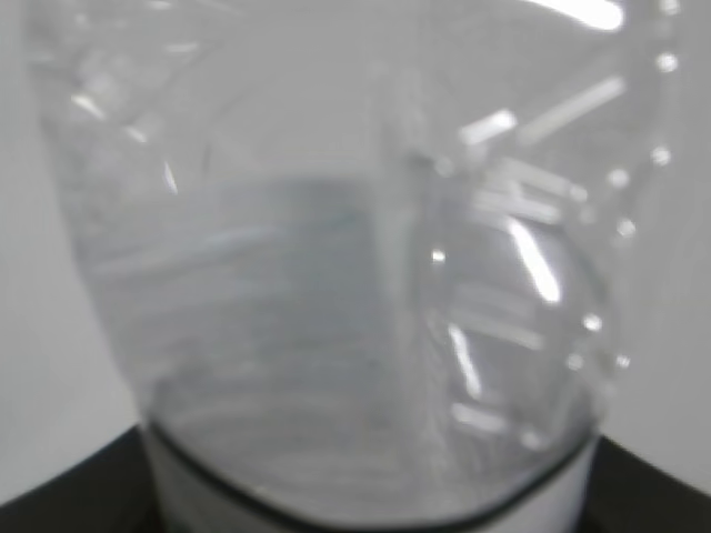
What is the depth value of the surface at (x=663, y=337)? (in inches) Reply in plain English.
Roughly 12.6 in from the viewpoint.
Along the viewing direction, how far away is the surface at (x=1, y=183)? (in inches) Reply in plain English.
10.8 in from the camera.
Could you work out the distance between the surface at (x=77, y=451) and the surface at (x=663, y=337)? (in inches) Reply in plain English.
It comes to 13.7 in.
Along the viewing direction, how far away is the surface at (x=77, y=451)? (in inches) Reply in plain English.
That's 12.6 in.
